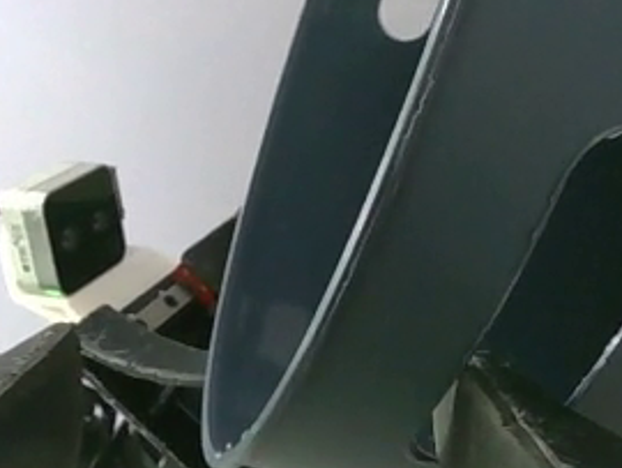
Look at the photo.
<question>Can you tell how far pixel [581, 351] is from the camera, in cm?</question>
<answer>14.0cm</answer>
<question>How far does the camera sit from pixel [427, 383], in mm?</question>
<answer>130mm</answer>
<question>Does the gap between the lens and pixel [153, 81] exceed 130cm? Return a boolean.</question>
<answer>False</answer>
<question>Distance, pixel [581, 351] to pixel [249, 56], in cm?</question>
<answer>53.2cm</answer>
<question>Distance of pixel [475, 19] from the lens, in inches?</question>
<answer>4.3in</answer>
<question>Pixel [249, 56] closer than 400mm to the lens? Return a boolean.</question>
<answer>False</answer>
